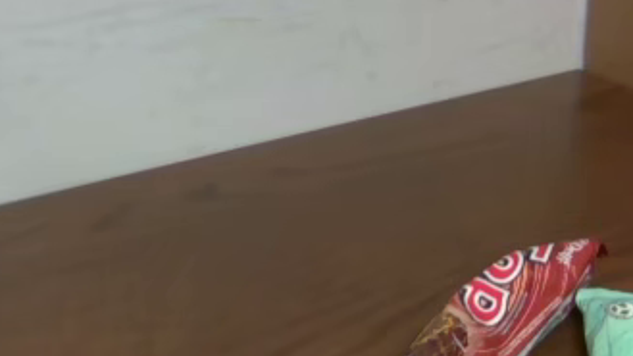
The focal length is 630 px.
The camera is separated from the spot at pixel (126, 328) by 39.4 centimetres.
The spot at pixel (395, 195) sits 52.1 centimetres from the camera.
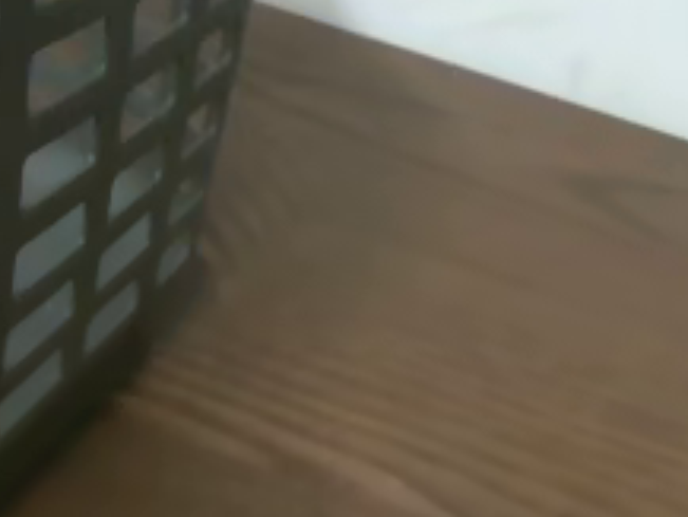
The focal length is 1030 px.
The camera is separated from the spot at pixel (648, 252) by 48.1 centimetres.
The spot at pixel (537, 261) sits 46.1 centimetres from the camera.
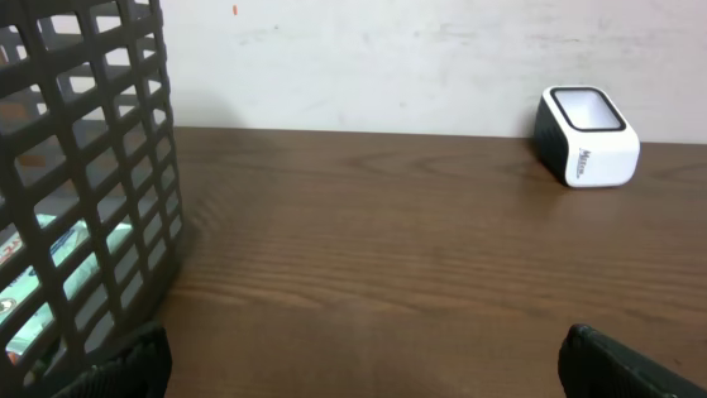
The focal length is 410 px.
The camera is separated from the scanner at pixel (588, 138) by 45.5 centimetres.
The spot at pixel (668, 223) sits 41.9 centimetres from the camera.
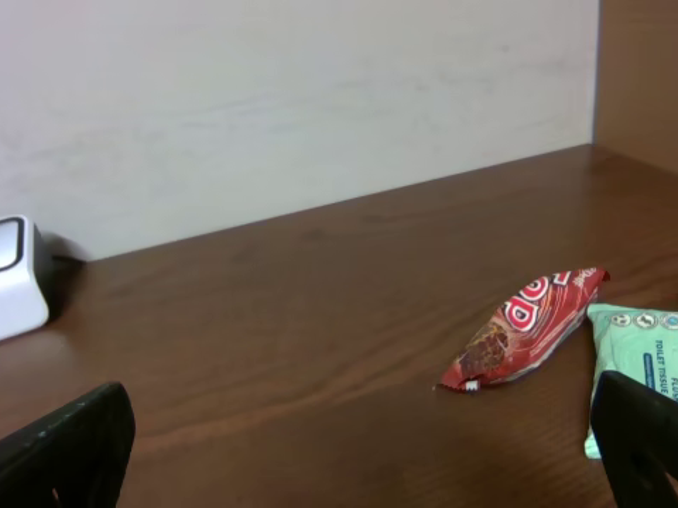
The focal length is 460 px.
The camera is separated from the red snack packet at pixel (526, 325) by 34.3 centimetres.
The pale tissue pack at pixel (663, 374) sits 27.5 centimetres from the camera.
